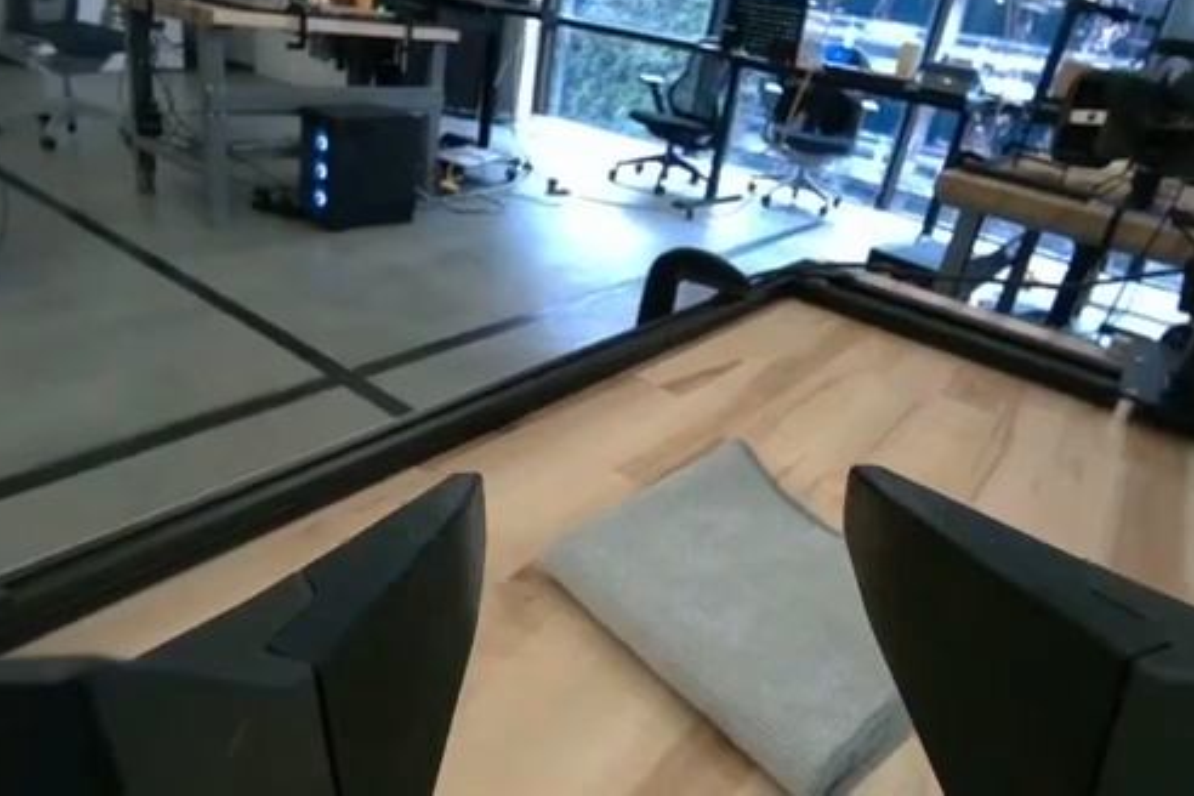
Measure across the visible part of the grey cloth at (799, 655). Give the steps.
Actual size ~ 15.5 cm
Endpoints: (635, 499), (894, 744)
Apparent size = sqrt((894 - 635)**2 + (744 - 499)**2) = 357 px
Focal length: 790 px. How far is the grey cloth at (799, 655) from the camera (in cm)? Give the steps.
Depth = focal length * actual size / apparent size = 790 * 15.5 / 357 = 34.3 cm
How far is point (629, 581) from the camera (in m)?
0.351
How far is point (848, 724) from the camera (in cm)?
29.7
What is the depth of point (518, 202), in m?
4.565
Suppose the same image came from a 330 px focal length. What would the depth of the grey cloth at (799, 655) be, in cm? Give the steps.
Depth = focal length * actual size / apparent size = 330 * 15.5 / 357 = 14.3 cm
